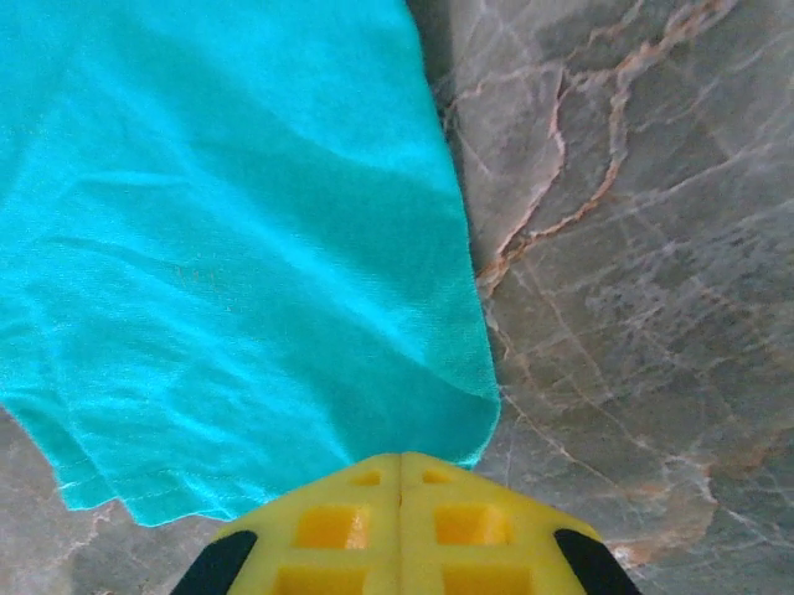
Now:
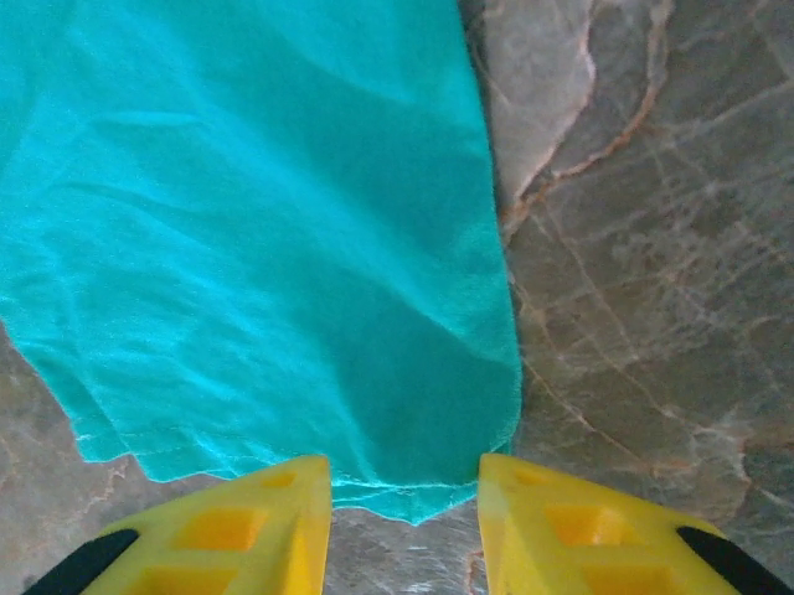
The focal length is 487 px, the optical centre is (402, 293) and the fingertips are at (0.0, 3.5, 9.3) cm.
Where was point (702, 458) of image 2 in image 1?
[674, 483]
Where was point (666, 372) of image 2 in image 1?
[638, 407]
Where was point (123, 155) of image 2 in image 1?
[111, 212]
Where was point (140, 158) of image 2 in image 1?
[128, 215]
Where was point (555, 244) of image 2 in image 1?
[534, 295]
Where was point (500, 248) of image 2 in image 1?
[478, 300]
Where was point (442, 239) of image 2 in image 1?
[424, 293]
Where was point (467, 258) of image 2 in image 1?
[447, 309]
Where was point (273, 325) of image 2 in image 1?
[264, 370]
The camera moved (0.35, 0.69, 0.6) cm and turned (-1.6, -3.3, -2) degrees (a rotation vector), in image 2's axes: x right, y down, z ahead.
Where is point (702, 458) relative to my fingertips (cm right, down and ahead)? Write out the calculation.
In image 1: (674, 483)
Lens distortion: small
Corrected for the turn = (674, 483) rotated by (1.6, 3.3, 2) degrees = (702, 484)
Disparity in y = 484 - 458 = 26 px
Pixels from centre = 484 - 293 = 191 px
Depth = (focal length · move down - pixels from centre · move ahead) / disparity = (487 · 0.69 - 191 · 0.6) / 26 = (336.03 - 114.6) / 26 = 221.43 / 26 = 8.5 cm
Right of the camera = (x - centre x) · depth / focal length = (702 - 402) · 8.5 / 487 = 5.2 cm
Down from the camera = (y - centre y) · depth / focal length = (458 - 293) · 8.5 / 487 = 2.9 cm
From the fingertips = (right, down, depth) - fingertips = (5.2, 2.9, 8.5) - (0.0, 3.5, 9.3) = (5.2, -0.6, -0.8) cm
Is that point where the fingertips would close? no
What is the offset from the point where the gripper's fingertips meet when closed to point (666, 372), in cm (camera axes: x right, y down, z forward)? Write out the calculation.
In image 1: (638, 407)
Lens distortion: small
Corrected for the turn = (638, 407) rotated by (1.6, 3.3, 2) degrees = (668, 405)
Disparity in y = 405 - 372 = 33 px
Pixels from centre = 405 - 293 = 112 px
Depth = (focal length · move down - pixels from centre · move ahead) / disparity = (487 · 0.69 - 112 · 0.6) / 33 = (336.03 - 67.2) / 33 = 268.83 / 33 = 8.1 cm
Right of the camera = (x - centre x) · depth / focal length = (666 - 402) · 8.1 / 487 = 4.4 cm
Down from the camera = (y - centre y) · depth / focal length = (372 - 293) · 8.1 / 487 = 1.3 cm
From the fingertips = (right, down, depth) - fingertips = (4.4, 1.3, 8.1) - (0.0, 3.5, 9.3) = (4.4, -2.2, -1.2) cm
Is that point where the fingertips would close? no
